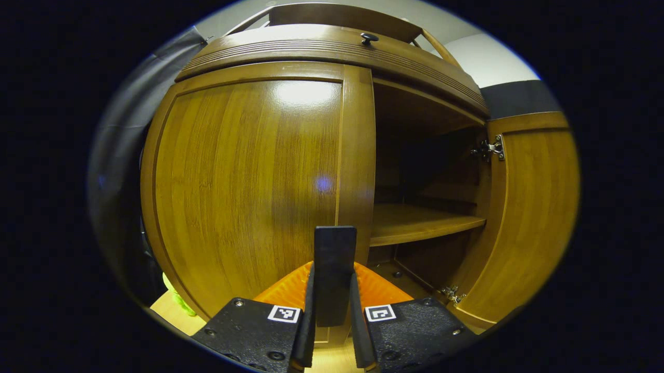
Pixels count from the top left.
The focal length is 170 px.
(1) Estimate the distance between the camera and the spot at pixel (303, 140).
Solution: 0.111 metres.
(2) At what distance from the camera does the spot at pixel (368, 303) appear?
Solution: Maybe 0.076 metres.
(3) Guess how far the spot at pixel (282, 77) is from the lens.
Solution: Around 0.105 metres.
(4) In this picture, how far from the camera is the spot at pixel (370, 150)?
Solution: Roughly 0.118 metres from the viewpoint.
